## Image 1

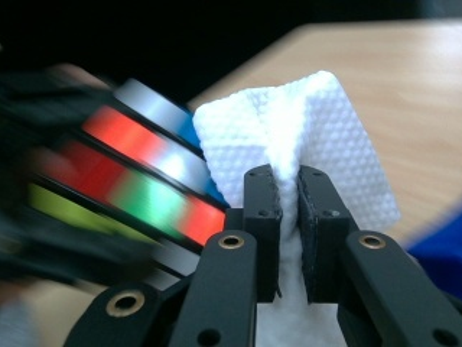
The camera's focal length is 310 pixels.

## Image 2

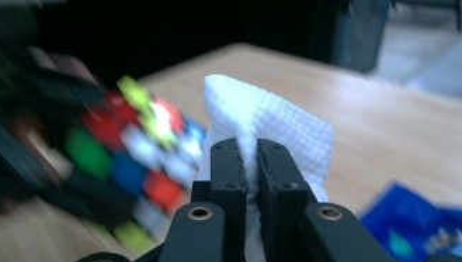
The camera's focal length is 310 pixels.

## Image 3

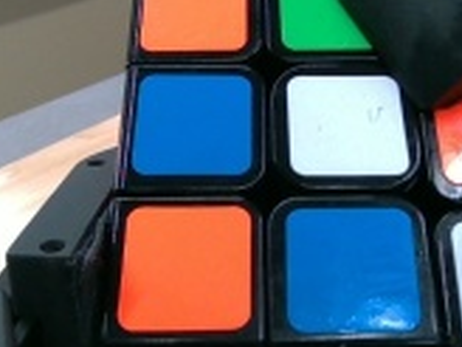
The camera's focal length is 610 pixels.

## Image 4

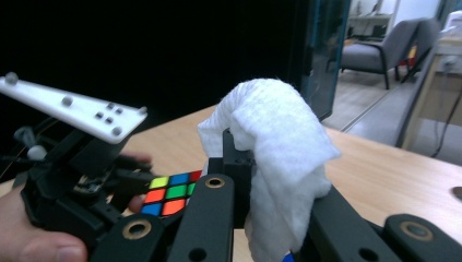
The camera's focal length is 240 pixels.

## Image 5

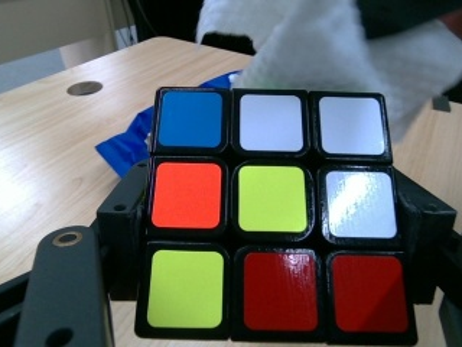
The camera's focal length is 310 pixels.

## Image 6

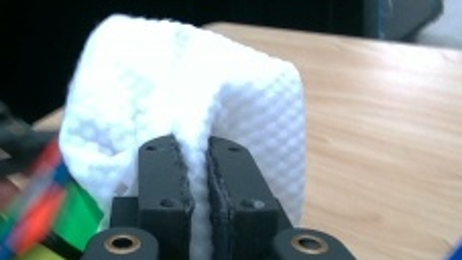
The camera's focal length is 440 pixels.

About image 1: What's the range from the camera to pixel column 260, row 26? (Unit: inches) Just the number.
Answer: 49.1
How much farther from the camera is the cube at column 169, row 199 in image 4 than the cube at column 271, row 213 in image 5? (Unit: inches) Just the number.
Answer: 4.5
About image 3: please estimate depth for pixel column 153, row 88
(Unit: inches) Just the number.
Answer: 3.5
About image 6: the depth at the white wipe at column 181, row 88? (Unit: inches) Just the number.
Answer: 4.5
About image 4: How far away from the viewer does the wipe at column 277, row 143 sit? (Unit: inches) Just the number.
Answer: 2.7
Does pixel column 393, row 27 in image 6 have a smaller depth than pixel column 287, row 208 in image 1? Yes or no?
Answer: No.
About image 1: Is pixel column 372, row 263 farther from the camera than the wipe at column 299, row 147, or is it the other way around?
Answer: wipe at column 299, row 147
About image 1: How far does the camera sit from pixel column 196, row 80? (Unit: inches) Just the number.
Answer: 45.6
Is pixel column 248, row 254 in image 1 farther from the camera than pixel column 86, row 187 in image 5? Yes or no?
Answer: No.
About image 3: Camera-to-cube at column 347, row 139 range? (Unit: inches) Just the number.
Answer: 3.3
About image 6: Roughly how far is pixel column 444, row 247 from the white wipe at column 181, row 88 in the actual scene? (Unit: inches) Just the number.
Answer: 8.9
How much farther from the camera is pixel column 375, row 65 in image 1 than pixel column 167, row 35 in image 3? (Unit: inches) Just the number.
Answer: 11.8
